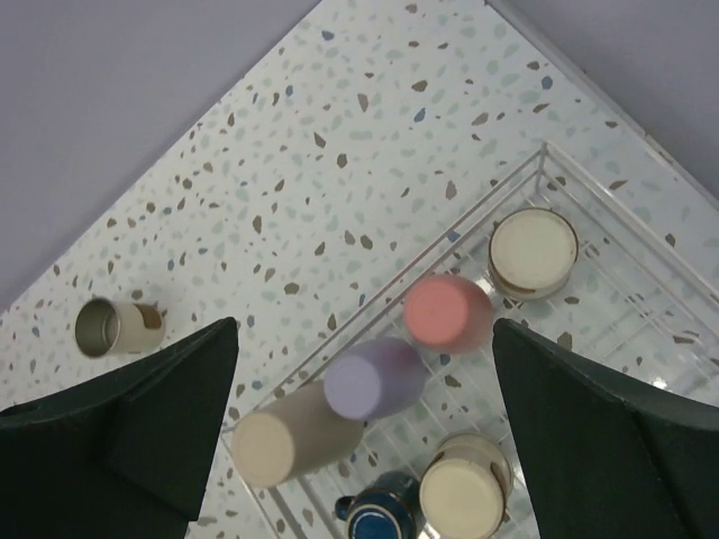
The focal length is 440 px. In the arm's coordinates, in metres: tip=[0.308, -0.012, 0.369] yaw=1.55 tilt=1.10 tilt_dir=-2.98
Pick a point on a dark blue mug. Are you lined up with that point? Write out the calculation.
Dark blue mug: at (385, 511)
Where the gripper would land if lowered straight down: (465, 348)
Gap right in the image ≈ -0.070 m
Gap up in the image ≈ -0.133 m
Image right, in the arm's axes = (cos(yaw), sin(yaw)) = (cos(1.55), sin(1.55)) = (0.021, 1.000)
Image up, in the arm's axes = (-sin(yaw), cos(yaw)) = (-1.000, 0.021)
Move = gap right · image right + gap up · image up = -0.070 · (0.021, 1.000) + (-0.133) · (-1.000, 0.021) = (0.132, -0.073) m
New position = tip + move = (0.308, -0.012) + (0.132, -0.073) = (0.440, -0.085) m
Distance to move = √(0.132² + (-0.073)²) = 0.151 m
Lined up (within 0.02 m)? 0.151 ≥ 0.02, so no
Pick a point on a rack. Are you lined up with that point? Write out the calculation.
Rack: at (635, 309)
Where the gripper would land if lowered straight down: (465, 348)
Gap right in the image ≈ 0.153 m
Gap up in the image ≈ 0.039 m
Image right, in the arm's axes = (cos(yaw), sin(yaw)) = (cos(1.55), sin(1.55)) = (0.021, 1.000)
Image up, in the arm's axes = (-sin(yaw), cos(yaw)) = (-1.000, 0.021)
Move = gap right · image right + gap up · image up = 0.153 · (0.021, 1.000) + 0.039 · (-1.000, 0.021) = (-0.036, 0.154) m
New position = tip + move = (0.308, -0.012) + (-0.036, 0.154) = (0.272, 0.142) m
Distance to move = √((-0.036)² + 0.154²) = 0.158 m
Lined up (within 0.02 m)? 0.158 ≥ 0.02, so no
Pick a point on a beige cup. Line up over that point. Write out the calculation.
Beige cup: at (293, 437)
Where the gripper would land if lowered straight down: (465, 348)
Gap right in the image ≈ -0.130 m
Gap up in the image ≈ -0.070 m
Image right, in the arm's axes = (cos(yaw), sin(yaw)) = (cos(1.55), sin(1.55)) = (0.021, 1.000)
Image up, in the arm's axes = (-sin(yaw), cos(yaw)) = (-1.000, 0.021)
Move = gap right · image right + gap up · image up = -0.130 · (0.021, 1.000) + (-0.070) · (-1.000, 0.021) = (0.067, -0.131) m
New position = tip + move = (0.308, -0.012) + (0.067, -0.131) = (0.375, -0.143) m
Distance to move = √(0.067² + (-0.131)²) = 0.147 m
Lined up before the move (within 0.02 m)? 0.147 ≥ 0.02, so no
